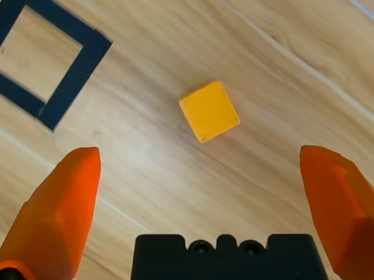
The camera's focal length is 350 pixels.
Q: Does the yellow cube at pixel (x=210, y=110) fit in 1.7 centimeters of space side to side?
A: no
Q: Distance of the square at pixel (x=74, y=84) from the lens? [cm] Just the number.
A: 32.3
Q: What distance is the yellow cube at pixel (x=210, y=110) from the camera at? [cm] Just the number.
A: 28.7
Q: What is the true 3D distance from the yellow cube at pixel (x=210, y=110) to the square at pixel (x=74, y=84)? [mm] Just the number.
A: 131
